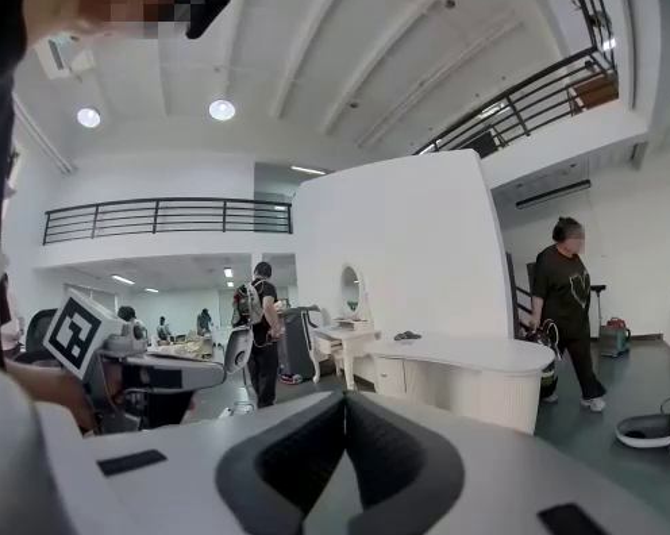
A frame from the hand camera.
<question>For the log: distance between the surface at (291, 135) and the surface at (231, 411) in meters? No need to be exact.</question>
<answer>I get 6.6 m.</answer>
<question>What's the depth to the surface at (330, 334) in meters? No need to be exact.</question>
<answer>About 2.2 m from the camera.</answer>
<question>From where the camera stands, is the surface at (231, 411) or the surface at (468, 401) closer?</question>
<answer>Going with the surface at (468, 401).</answer>
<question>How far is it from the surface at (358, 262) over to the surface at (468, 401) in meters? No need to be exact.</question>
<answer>Looks like 1.8 m.</answer>
